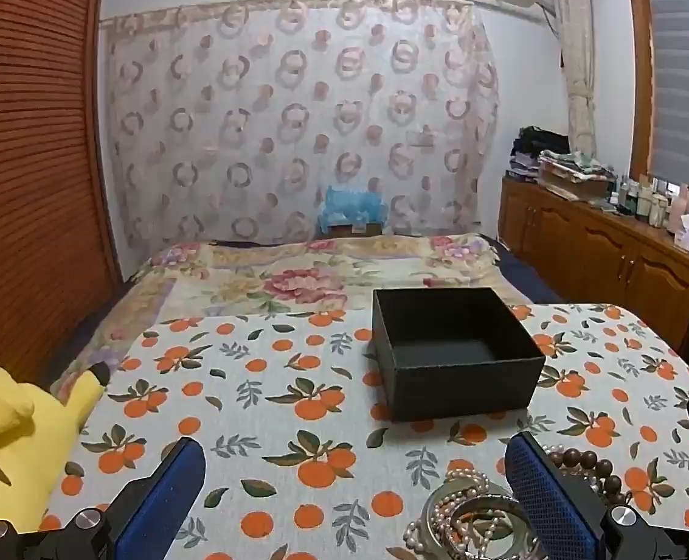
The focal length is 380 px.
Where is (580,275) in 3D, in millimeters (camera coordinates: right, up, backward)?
(1133, 58, -1555)

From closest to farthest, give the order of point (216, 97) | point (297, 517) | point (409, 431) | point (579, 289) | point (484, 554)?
1. point (484, 554)
2. point (297, 517)
3. point (409, 431)
4. point (579, 289)
5. point (216, 97)

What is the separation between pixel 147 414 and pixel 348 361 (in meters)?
0.198

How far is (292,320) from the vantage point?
0.423 metres

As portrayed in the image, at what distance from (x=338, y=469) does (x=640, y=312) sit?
1513 millimetres

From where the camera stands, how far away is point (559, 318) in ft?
1.407

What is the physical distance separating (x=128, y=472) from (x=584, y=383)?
0.424 meters

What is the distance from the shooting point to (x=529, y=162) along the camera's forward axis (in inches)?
78.47

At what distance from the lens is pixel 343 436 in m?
0.269

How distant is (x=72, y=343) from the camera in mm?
772

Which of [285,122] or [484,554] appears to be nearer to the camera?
[484,554]

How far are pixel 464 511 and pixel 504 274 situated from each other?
1.227 m

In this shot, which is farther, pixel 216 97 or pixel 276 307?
pixel 216 97

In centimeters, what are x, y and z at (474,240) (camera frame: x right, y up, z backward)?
(55.3, 17.9, -154.4)

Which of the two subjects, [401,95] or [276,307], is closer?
[276,307]

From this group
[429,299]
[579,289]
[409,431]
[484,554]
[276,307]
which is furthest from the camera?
[579,289]

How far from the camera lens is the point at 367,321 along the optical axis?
1.380ft

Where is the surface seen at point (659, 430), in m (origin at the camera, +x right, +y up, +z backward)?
(0.302, -0.130, -0.241)

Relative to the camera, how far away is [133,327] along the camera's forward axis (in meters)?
0.849

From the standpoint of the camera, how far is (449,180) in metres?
2.159

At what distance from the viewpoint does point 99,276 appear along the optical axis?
3.529ft

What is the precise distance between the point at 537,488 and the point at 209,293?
3.933 ft

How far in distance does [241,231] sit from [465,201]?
1.365 metres
